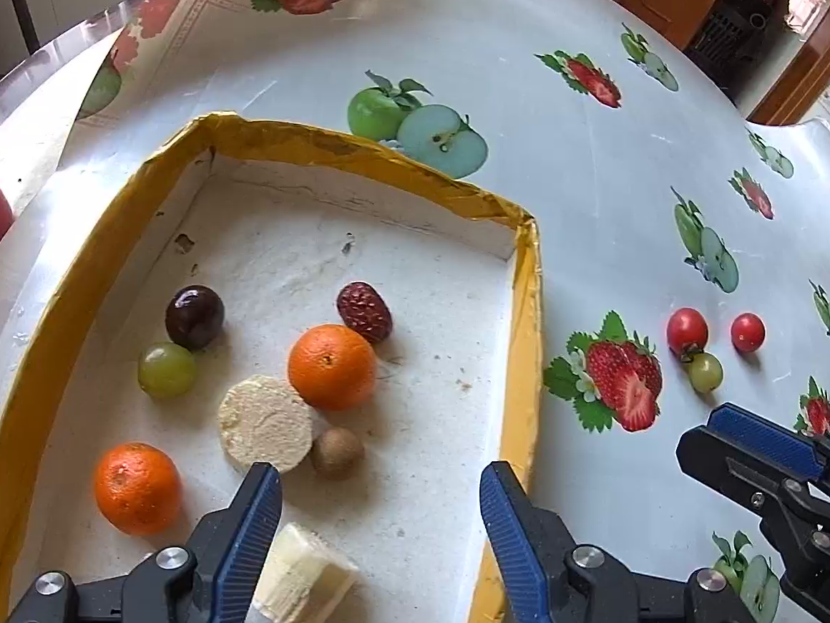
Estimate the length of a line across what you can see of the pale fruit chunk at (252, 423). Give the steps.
Actual span ~ 3.4 cm
Endpoints: (219, 423), (310, 423)
Span in pixels = 310 - 219 = 91 px
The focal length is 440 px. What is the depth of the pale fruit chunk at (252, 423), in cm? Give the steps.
Distance = focal length * actual span / span in pixels = 440 * 3.4 / 91 = 16.4 cm
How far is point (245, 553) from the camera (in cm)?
8.4
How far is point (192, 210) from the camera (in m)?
0.212
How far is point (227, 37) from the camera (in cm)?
24.3
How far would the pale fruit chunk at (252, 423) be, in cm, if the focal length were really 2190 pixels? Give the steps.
Distance = focal length * actual span / span in pixels = 2190 * 3.4 / 91 = 81.8 cm
